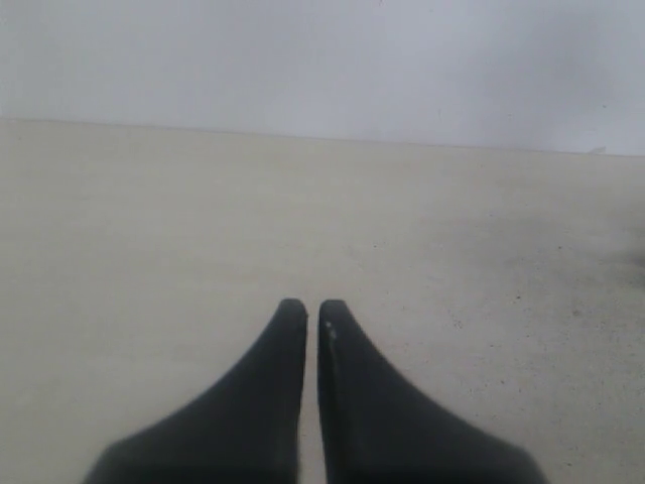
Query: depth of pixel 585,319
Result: It's roughly 40.3cm from the lens.
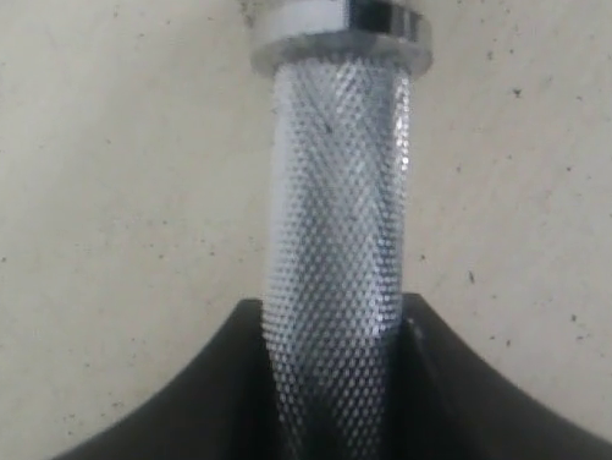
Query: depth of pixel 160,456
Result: It's roughly 6.8cm from the lens.
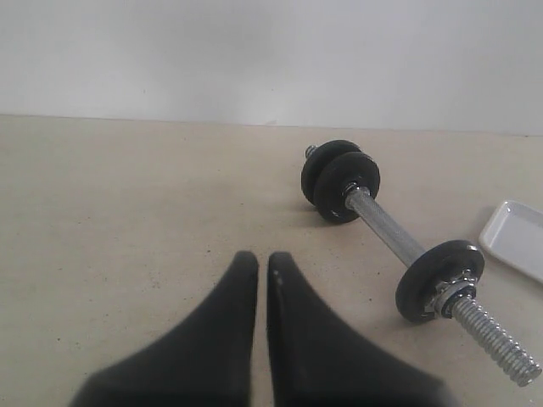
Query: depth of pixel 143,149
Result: It's roughly 58.1cm from the lens.
